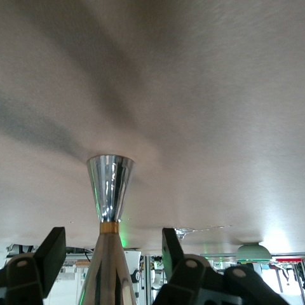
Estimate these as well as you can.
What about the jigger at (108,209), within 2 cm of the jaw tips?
Nope
